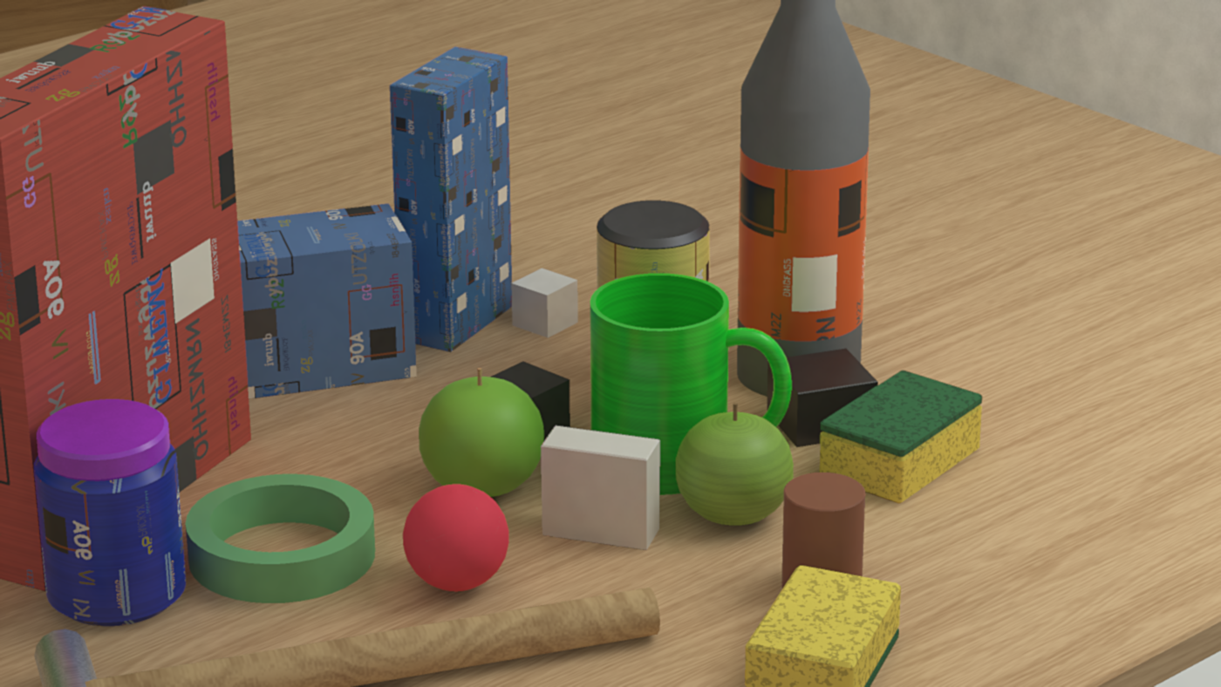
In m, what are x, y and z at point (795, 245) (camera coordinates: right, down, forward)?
(0.109, -0.058, 1.762)

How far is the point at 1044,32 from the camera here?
2.26 meters

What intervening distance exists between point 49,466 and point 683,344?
356mm

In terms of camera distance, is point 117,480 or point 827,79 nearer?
point 117,480

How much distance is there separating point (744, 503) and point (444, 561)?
6.89 inches

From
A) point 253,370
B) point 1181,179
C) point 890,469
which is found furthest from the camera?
point 1181,179

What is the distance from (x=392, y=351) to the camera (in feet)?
5.99

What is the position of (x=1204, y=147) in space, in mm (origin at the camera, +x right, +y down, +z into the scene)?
(431, -142, 2170)

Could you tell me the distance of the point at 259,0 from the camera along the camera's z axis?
2.48 m

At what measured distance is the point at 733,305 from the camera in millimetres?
1930

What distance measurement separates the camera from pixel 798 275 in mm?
1770

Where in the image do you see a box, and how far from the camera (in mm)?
(600, 487), 1632 mm

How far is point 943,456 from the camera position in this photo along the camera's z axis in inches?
67.36

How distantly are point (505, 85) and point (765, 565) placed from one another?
15.57 inches

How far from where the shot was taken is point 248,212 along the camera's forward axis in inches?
81.64

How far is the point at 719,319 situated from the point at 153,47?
0.34 m

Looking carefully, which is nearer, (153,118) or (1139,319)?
(153,118)

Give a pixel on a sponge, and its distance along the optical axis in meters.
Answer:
[902,434], 1.686 meters

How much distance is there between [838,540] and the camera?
1.57 metres
